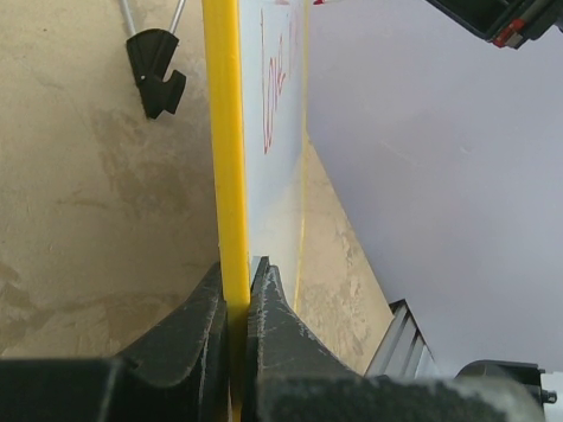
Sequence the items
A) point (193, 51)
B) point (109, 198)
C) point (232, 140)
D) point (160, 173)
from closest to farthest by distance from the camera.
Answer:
1. point (232, 140)
2. point (109, 198)
3. point (160, 173)
4. point (193, 51)

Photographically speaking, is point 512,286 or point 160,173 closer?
point 160,173

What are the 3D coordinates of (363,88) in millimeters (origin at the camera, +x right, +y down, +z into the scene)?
(113, -170, 641)

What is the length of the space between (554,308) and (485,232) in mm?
129

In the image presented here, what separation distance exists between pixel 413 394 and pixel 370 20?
2.145 feet

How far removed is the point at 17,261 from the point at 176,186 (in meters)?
0.141

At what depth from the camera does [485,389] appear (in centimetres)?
3.7

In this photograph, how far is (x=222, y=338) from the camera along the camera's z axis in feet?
0.302

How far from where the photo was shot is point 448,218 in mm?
632

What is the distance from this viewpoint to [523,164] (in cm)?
58.5

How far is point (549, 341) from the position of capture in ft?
2.017

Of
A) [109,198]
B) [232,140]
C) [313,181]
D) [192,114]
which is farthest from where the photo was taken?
[313,181]

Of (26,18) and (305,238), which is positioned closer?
(26,18)

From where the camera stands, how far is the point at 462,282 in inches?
25.28

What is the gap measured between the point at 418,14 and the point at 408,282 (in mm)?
365

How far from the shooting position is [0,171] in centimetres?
22.3

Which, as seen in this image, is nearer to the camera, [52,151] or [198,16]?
[52,151]

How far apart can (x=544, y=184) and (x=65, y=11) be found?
1.832ft

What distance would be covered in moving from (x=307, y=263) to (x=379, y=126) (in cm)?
26.5

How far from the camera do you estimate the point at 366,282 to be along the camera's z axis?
0.597 m

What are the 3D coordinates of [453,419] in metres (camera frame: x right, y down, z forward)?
(0.013, 0.016, 0.036)

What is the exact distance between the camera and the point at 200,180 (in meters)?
0.369

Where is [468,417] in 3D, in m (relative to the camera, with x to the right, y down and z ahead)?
(0.015, 0.016, 0.036)
